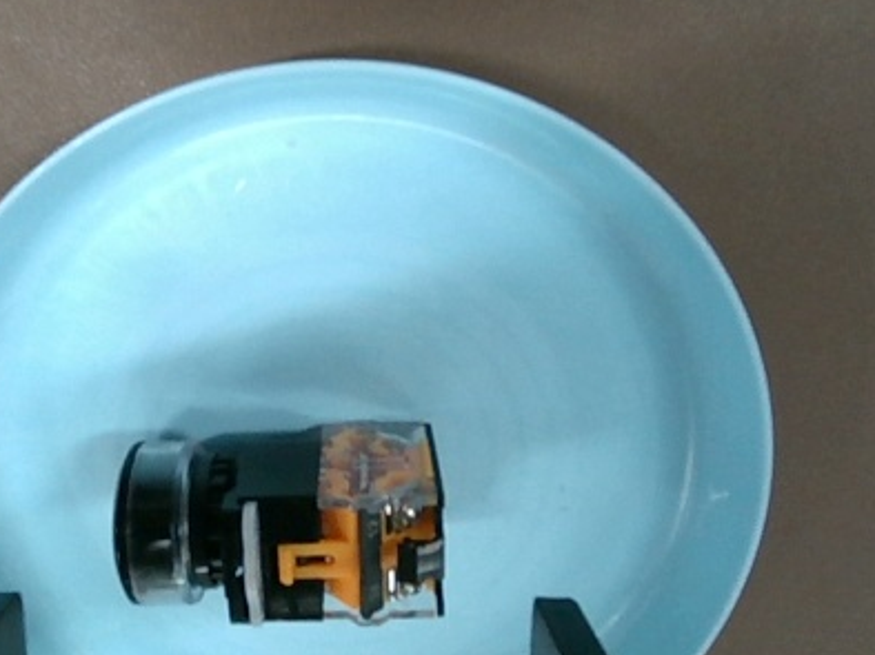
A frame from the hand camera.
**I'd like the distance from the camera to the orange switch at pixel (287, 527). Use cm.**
16.8 cm from the camera.

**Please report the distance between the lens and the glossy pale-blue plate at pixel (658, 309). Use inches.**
It's roughly 7.1 in from the lens.

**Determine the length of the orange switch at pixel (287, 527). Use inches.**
About 2.6 in.

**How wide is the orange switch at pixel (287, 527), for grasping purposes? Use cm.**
The orange switch at pixel (287, 527): about 4.0 cm.

